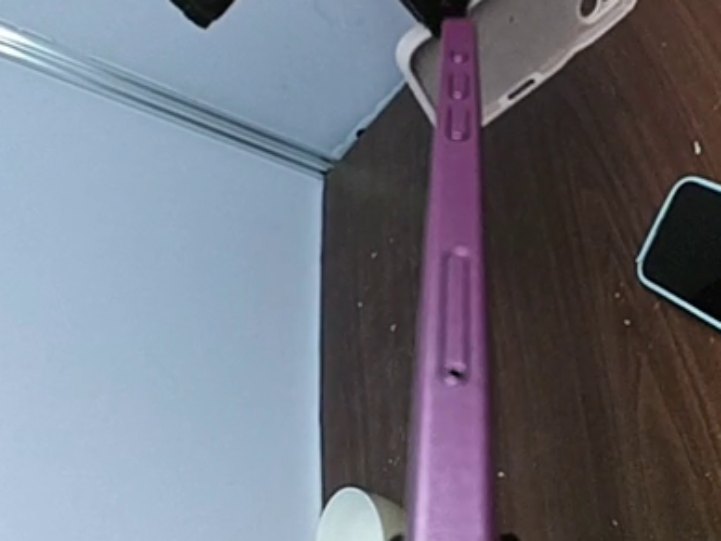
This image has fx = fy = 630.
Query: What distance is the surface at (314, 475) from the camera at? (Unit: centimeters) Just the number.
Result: 72.0
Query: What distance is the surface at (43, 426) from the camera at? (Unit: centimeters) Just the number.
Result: 58.7
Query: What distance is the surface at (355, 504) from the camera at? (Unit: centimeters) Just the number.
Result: 50.1
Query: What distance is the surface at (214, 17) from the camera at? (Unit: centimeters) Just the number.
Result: 23.2
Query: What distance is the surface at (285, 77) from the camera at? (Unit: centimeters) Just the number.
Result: 85.3
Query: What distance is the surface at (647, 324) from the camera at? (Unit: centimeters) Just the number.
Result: 36.6
